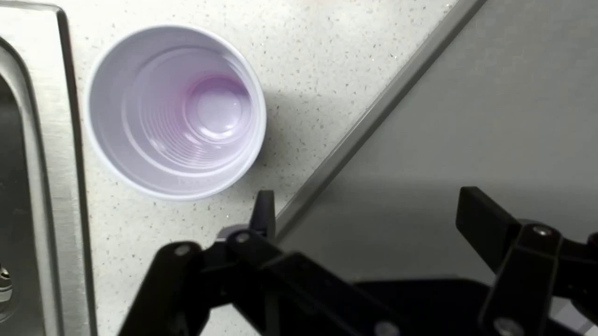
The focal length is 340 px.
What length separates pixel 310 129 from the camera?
29.8 cm

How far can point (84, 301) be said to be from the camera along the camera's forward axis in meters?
0.316

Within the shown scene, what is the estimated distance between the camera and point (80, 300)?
316mm

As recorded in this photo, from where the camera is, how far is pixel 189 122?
28.9cm

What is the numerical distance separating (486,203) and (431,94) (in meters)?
0.178

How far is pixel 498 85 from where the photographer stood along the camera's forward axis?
0.296 m

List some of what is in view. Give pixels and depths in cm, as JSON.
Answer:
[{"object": "sink", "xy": [61, 196], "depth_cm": 29.7}]

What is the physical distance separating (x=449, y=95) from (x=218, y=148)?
0.204 m

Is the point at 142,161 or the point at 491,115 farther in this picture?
the point at 491,115

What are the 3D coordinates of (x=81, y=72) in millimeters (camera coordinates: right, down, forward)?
(-182, -76, 282)

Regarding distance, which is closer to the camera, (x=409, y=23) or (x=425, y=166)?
(x=409, y=23)

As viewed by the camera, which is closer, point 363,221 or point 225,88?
point 225,88

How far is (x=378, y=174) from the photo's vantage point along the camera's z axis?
305 millimetres

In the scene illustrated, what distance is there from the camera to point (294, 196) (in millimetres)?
293

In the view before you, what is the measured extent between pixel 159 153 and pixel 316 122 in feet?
0.435

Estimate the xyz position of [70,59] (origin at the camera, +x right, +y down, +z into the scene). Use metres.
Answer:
(-0.189, -0.085, 0.279)

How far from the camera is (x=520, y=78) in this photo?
11.65 inches

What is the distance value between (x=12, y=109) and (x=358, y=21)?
302mm
